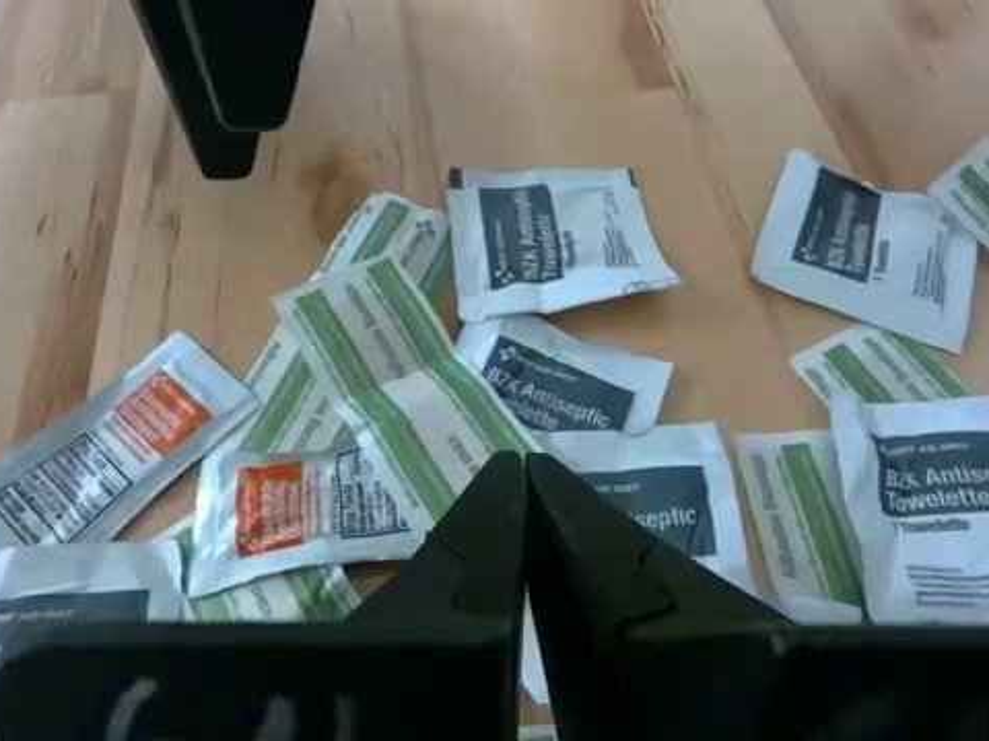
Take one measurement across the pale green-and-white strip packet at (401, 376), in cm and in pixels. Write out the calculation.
Actual size: about 3.3 cm
Endpoints: (344, 419), (450, 341)
Size in the image = sqrt((450 - 344)^2 + (419 - 341)^2) = 132 px
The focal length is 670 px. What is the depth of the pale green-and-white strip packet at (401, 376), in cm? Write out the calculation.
Distance = focal length * actual size / size in the image = 670 * 3.3 / 132 = 16.8 cm
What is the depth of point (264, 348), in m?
0.17
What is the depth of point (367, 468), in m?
0.15
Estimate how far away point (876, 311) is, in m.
0.17
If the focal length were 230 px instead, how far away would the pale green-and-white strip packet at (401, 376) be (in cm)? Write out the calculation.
Distance = focal length * actual size / size in the image = 230 * 3.3 / 132 = 5.8 cm
